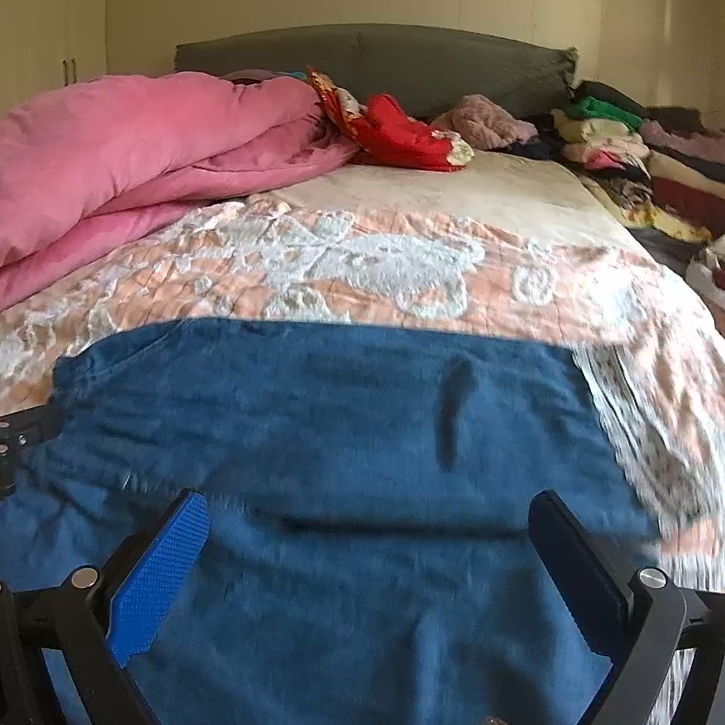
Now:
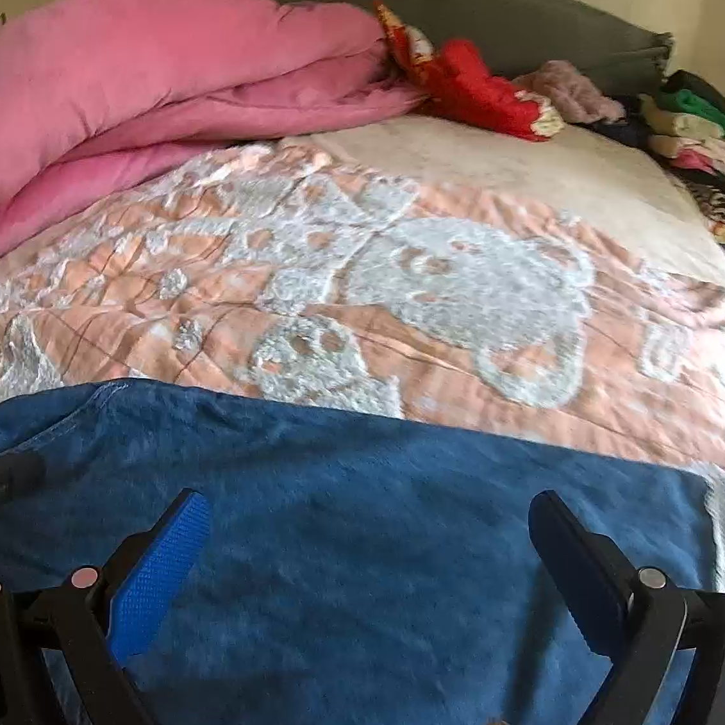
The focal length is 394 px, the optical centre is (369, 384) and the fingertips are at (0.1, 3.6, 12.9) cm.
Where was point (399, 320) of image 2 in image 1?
[346, 285]
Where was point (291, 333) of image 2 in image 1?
[285, 297]
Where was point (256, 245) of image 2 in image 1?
[251, 262]
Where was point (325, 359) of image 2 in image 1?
[306, 309]
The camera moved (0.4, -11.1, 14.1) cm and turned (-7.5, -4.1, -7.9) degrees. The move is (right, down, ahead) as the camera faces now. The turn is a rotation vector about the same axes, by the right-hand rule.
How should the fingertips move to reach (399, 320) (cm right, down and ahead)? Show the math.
Same point in image 1: (346, 285)
Lens distortion: small
With the camera's turn undone = (346, 285) rotated by (7.5, 4.1, 7.9) degrees = (392, 228)
Shift in y = 228 - 320 = -92 px
Pixels from centre = 228 - 384 = -156 px
Depth = (focal length * move down - pixels from centre * move ahead) / shift = (394 * (-11.1) - (-156) * 14.1) / (-92) = (-4373.4 - (-2199.6)) / (-92) = -2173.8 / (-92) = 23.6 cm
Right of the camera = (x - centre x) * depth / focal length = (399 - 369) * 23.6 / 394 = 1.8 cm
Down from the camera = (y - centre y) * depth / focal length = (320 - 384) * 23.6 / 394 = -3.8 cm
Offset = (right, down, depth) - fingertips = (1.8, -3.8, 23.6) - (0.1, 3.6, 12.9) = (1.7, -7.4, 10.7) cm
Between the fingers? no
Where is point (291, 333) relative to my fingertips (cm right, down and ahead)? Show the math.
Same point in image 1: (285, 297)
Lens distortion: small
With the camera's turn undone = (285, 297) rotated by (7.5, 4.1, 7.9) degrees = (328, 233)
Shift in y = 233 - 333 = -100 px
Pixels from centre = 233 - 384 = -151 px
Depth = (focal length * move down - pixels from centre * move ahead) / shift = (394 * (-11.1) - (-151) * 14.1) / (-100) = (-4373.4 - (-2129.1)) / (-100) = -2244.3 / (-100) = 22.4 cm
Right of the camera = (x - centre x) * depth / focal length = (291 - 369) * 22.4 / 394 = -4.4 cm
Down from the camera = (y - centre y) * depth / focal length = (333 - 384) * 22.4 / 394 = -2.9 cm
Offset = (right, down, depth) - fingertips = (-4.4, -2.9, 22.4) - (0.1, 3.6, 12.9) = (-4.5, -6.5, 9.5) cm
Between the fingers? no
